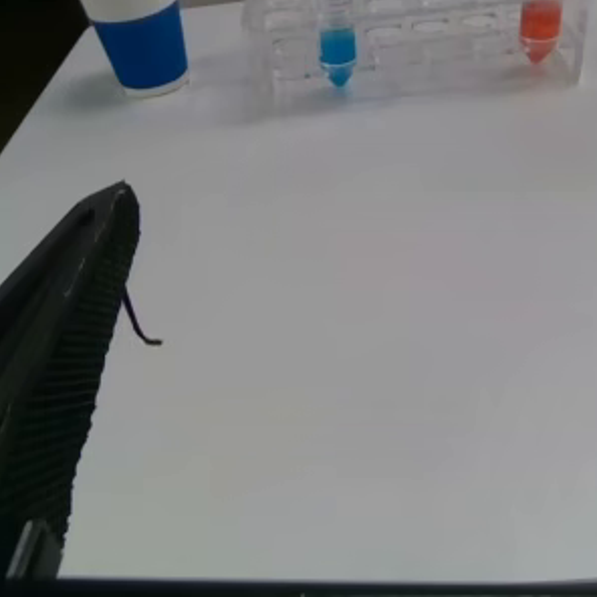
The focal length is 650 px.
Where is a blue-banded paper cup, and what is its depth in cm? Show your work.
Location: (150, 61)
Edge pixels: (97, 33), (181, 22)
Size in pixels = √((181 − 97)² + (33 − 22)²) = 85 px
True size ≈ 6.4 cm
Depth = focal length × true size / size in pixels = 650 × 6.4 / 85 = 48.9 cm
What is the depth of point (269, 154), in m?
0.447
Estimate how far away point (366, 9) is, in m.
0.465
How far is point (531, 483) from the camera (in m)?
0.254
